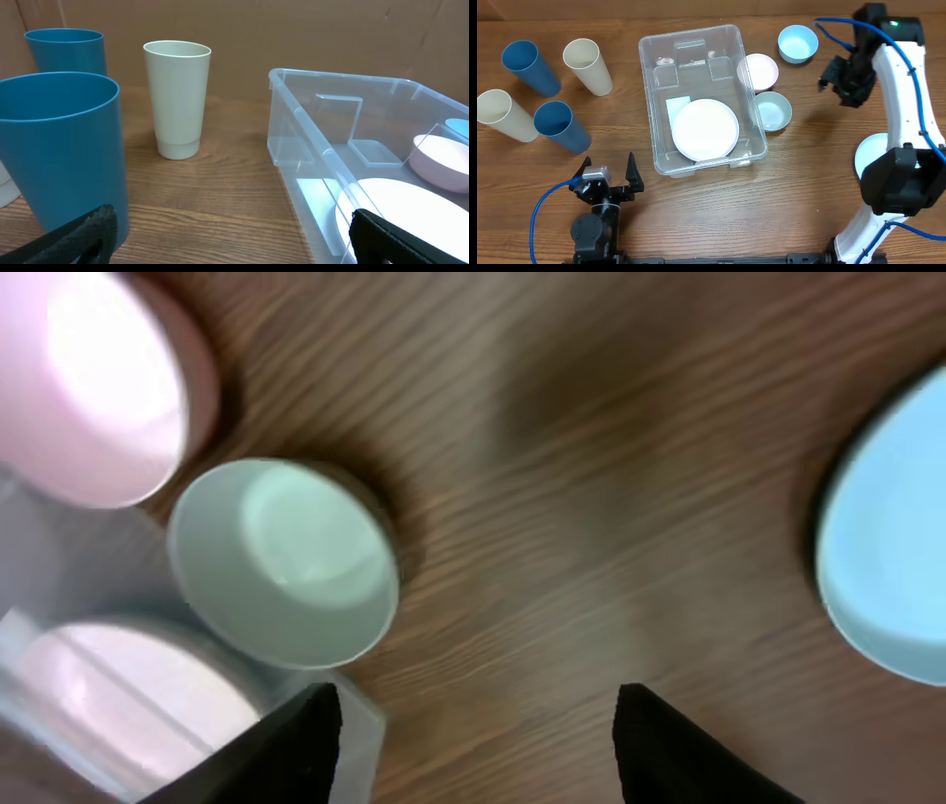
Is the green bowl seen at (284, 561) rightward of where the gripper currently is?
Nope
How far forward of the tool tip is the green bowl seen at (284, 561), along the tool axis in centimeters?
18.7 centimetres
